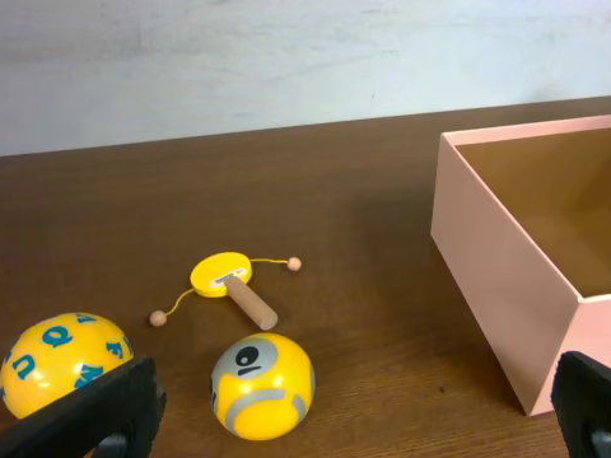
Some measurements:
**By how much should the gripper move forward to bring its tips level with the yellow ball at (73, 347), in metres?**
0.101 metres

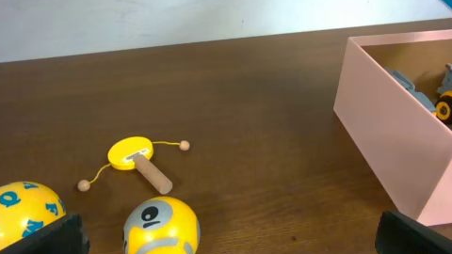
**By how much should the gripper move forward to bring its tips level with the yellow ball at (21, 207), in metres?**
0.101 metres

